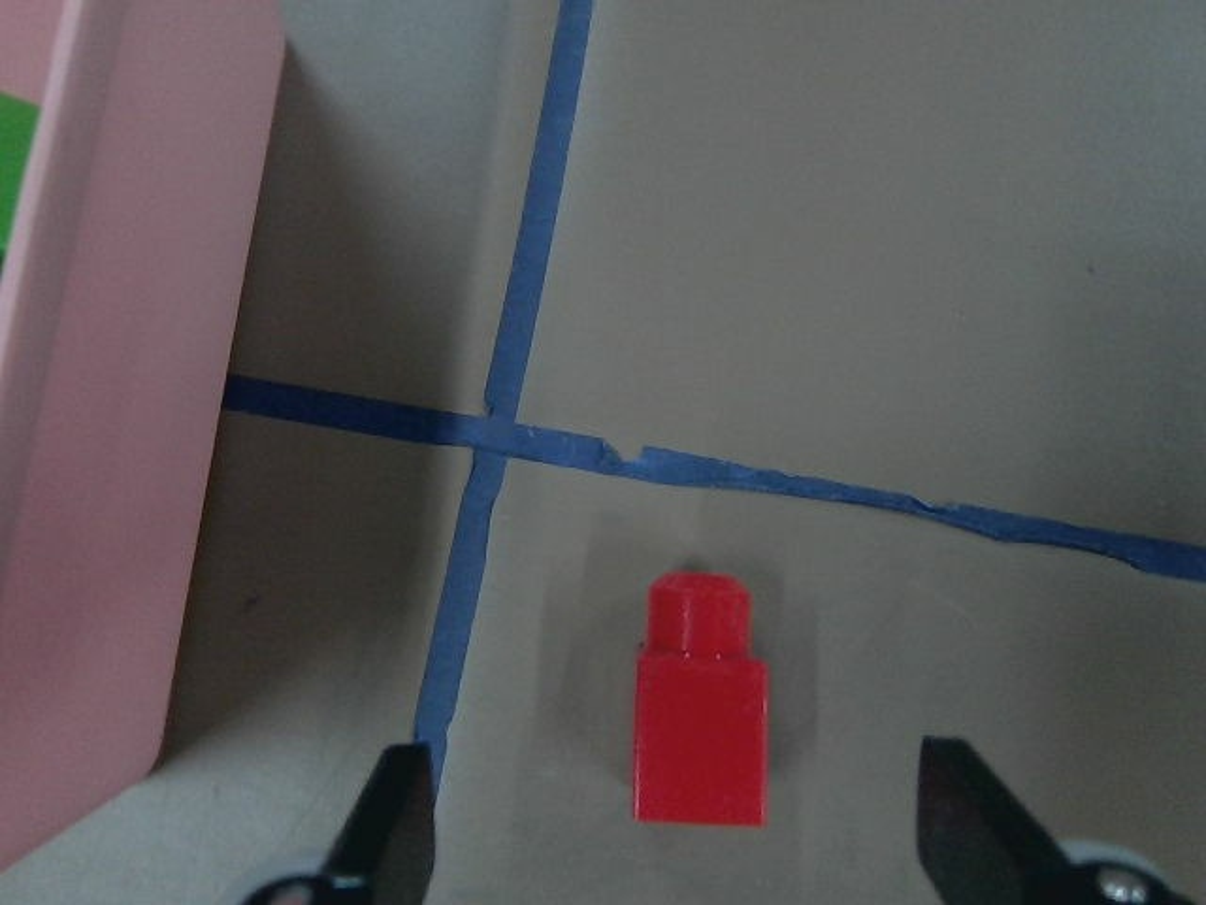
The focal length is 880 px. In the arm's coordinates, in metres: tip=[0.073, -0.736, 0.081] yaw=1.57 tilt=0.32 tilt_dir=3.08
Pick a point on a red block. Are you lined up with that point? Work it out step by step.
Red block: at (701, 687)
Going straight down, the gripper lands at: (655, 740)
Error right in the picture ≈ 0.011 m
Error up in the picture ≈ 0.012 m
Picture right, in the arm's axes = (cos(yaw), sin(yaw)) = (cos(1.57), sin(1.57)) = (0.001, 1.000)
Picture up, in the arm's axes = (-sin(yaw), cos(yaw)) = (-1.000, 0.001)
Move = error right × picture right + error up × picture up = 0.011 × (0.001, 1.000) + 0.012 × (-1.000, 0.001) = (-0.012, 0.011) m
New position = tip + move = (0.073, -0.736) + (-0.012, 0.011) = (0.061, -0.725) m
Length of the move = √((-0.012)² + 0.011²) = 0.016 m
Lined up (within 0.02 m)? 0.016 < 0.02, so yes
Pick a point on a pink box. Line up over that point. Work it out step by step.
Pink box: at (153, 89)
Going straight down, the gripper lands at: (655, 740)
Error right in the picture ≈ -0.100 m
Error up in the picture ≈ 0.134 m
Picture right, in the arm's axes = (cos(yaw), sin(yaw)) = (cos(1.57), sin(1.57)) = (0.001, 1.000)
Picture up, in the arm's axes = (-sin(yaw), cos(yaw)) = (-1.000, 0.001)
Move = error right × picture right + error up × picture up = -0.100 × (0.001, 1.000) + 0.134 × (-1.000, 0.001) = (-0.134, -0.100) m
New position = tip + move = (0.073, -0.736) + (-0.134, -0.100) = (-0.061, -0.836) m
Length of the move = √((-0.134)² + (-0.100)²) = 0.167 m
Lined up to begin with (within 0.02 m)? 0.167 ≥ 0.02, so no
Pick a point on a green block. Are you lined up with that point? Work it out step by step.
Green block: at (19, 114)
Going straight down, the gripper lands at: (655, 740)
Error right in the picture ≈ -0.156 m
Error up in the picture ≈ 0.156 m
Picture right, in the arm's axes = (cos(yaw), sin(yaw)) = (cos(1.57), sin(1.57)) = (0.001, 1.000)
Picture up, in the arm's axes = (-sin(yaw), cos(yaw)) = (-1.000, 0.001)
Move = error right × picture right + error up × picture up = -0.156 × (0.001, 1.000) + 0.156 × (-1.000, 0.001) = (-0.156, -0.156) m
New position = tip + move = (0.073, -0.736) + (-0.156, -0.156) = (-0.083, -0.892) m
Length of the move = √((-0.156)² + (-0.156)²) = 0.221 m
Lined up (within 0.02 m)? 0.221 ≥ 0.02, so no
